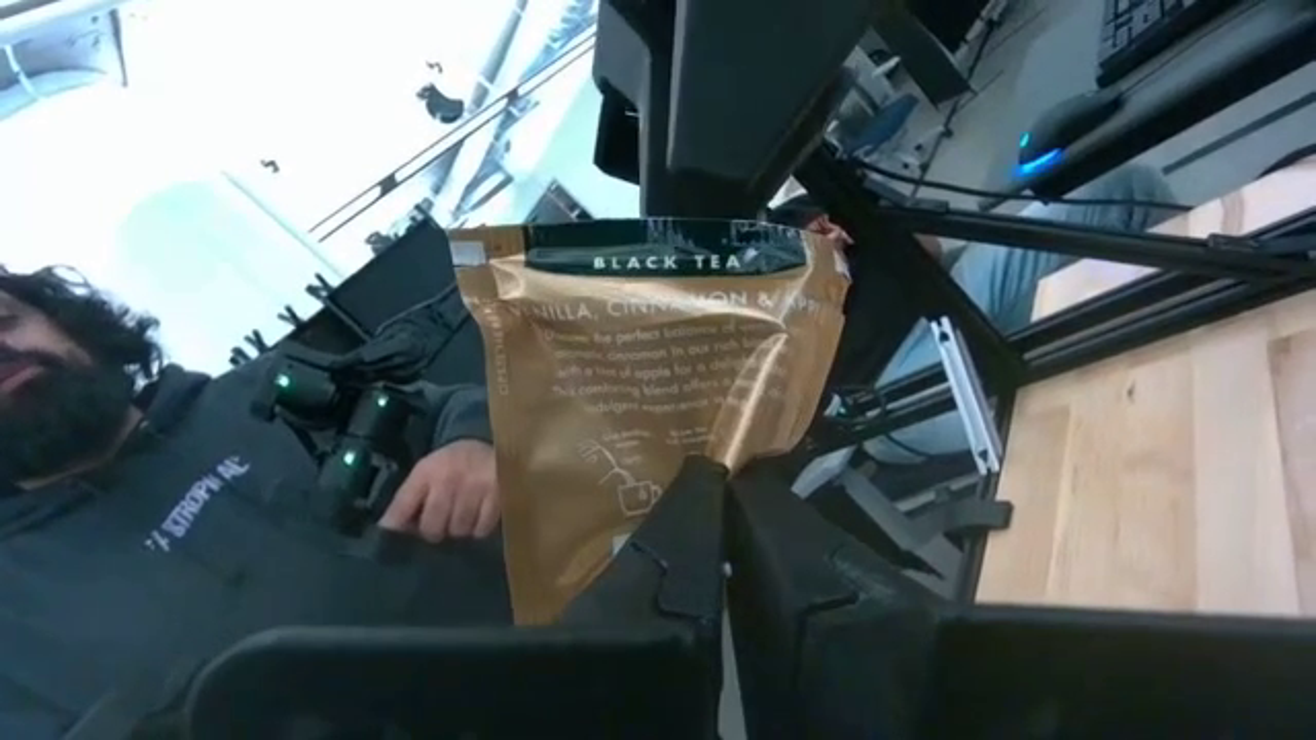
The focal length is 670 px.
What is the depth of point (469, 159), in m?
4.461
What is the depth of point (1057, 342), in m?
0.647
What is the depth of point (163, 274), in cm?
265.1
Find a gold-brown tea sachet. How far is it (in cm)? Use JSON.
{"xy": [640, 391], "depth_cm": 10.3}
